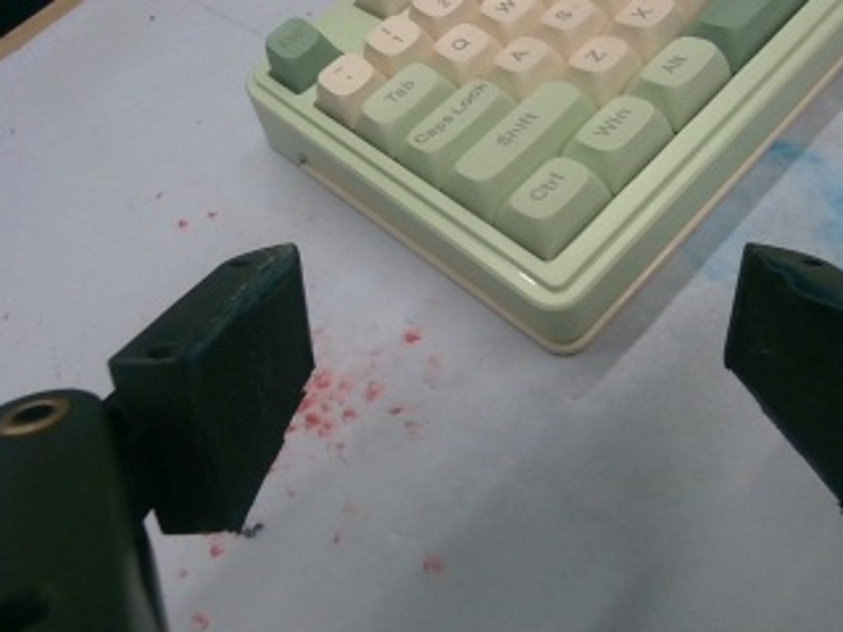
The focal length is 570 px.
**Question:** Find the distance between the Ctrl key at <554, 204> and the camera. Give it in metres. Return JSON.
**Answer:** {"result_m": 0.127}

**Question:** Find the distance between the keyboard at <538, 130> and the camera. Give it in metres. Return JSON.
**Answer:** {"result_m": 0.139}

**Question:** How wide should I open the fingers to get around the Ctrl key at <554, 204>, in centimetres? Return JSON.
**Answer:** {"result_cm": 2.2}

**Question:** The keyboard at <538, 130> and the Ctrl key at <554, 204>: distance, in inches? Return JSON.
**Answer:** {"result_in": 0.9}

